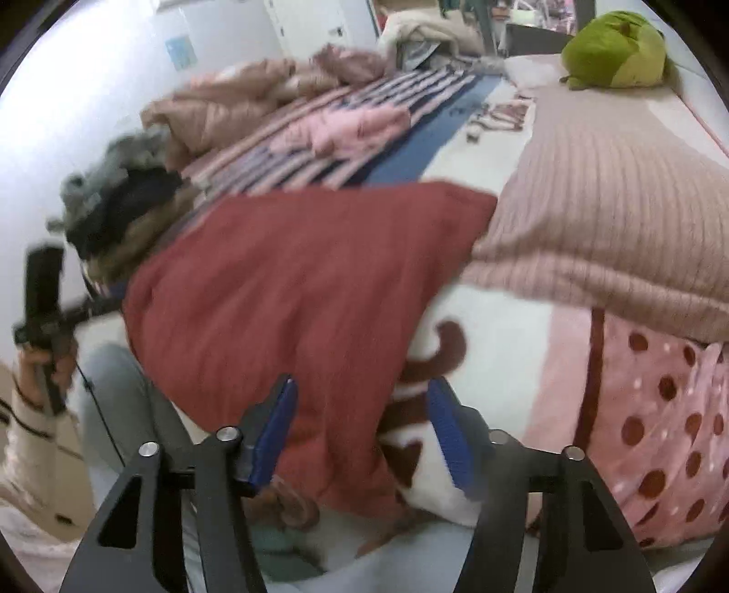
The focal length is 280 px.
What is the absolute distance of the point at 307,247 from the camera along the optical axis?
234mm

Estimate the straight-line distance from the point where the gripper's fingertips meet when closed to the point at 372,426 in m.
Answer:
0.032

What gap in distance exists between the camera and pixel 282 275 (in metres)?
0.218

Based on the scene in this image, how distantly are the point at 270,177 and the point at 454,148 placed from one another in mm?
289

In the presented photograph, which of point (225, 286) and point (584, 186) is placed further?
point (225, 286)

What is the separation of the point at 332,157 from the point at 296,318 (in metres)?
0.310

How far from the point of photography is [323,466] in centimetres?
14.2

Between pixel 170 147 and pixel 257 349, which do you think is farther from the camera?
pixel 170 147

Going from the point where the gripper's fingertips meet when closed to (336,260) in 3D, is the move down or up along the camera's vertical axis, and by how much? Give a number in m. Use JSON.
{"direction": "up", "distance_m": 0.075}

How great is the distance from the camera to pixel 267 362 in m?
0.179

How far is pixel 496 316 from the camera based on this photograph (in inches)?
6.55

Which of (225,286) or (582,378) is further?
(225,286)

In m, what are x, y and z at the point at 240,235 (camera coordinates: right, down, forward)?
(-0.132, -0.082, 0.285)

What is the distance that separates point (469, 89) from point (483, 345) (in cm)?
80.4

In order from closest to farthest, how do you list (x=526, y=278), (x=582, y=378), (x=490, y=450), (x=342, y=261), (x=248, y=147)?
(x=490, y=450) → (x=582, y=378) → (x=526, y=278) → (x=342, y=261) → (x=248, y=147)

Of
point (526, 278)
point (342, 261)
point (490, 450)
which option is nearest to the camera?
point (490, 450)

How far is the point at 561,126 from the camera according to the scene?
0.201m

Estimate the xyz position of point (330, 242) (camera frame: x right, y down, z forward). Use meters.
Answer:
(-0.024, -0.056, 0.233)

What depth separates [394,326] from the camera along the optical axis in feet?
0.566

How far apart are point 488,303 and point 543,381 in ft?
0.214

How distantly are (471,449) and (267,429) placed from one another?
0.200 ft

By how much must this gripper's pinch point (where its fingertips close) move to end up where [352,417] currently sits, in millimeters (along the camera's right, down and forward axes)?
(-5, 24, 20)

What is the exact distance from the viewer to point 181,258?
275mm

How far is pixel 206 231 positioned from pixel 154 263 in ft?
0.264

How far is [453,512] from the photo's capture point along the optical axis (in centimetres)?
11.8

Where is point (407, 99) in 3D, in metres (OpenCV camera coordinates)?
(0.126, -0.547, 0.575)

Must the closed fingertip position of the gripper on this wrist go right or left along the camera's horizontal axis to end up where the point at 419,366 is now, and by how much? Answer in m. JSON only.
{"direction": "right", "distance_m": 0.035}
